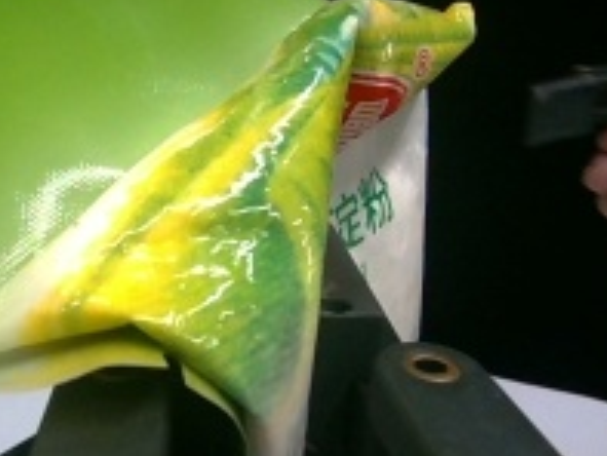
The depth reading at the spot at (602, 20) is 102.9 centimetres.
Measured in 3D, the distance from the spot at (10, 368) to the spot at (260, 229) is 3.3 centimetres.
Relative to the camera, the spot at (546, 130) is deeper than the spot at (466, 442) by 24.5 centimetres.
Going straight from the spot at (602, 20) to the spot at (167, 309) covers 108.9 centimetres.
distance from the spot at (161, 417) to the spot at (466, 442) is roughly 2.9 centimetres
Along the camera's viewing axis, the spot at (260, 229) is 7.5 centimetres out.
